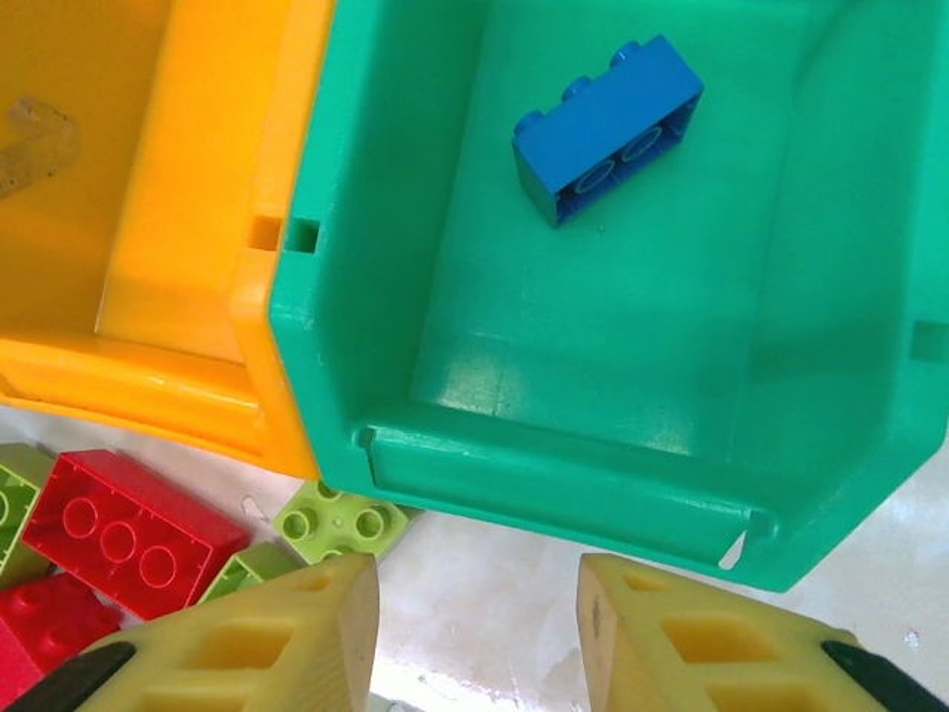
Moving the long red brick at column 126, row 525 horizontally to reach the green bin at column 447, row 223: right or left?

Right.

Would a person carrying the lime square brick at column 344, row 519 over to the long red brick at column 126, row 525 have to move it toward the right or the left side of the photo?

Left.

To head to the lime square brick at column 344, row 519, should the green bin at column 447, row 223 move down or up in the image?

Down.

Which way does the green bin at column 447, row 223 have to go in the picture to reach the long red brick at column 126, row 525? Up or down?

Down.

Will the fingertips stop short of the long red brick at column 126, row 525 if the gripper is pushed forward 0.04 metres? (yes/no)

Yes.

